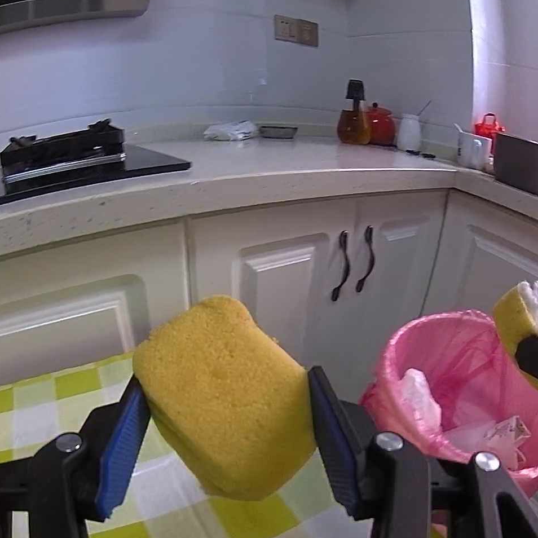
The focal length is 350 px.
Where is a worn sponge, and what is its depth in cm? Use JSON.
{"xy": [226, 396], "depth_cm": 10.9}
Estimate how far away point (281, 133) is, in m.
0.906
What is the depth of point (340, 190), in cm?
46.3
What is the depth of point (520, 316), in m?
0.141
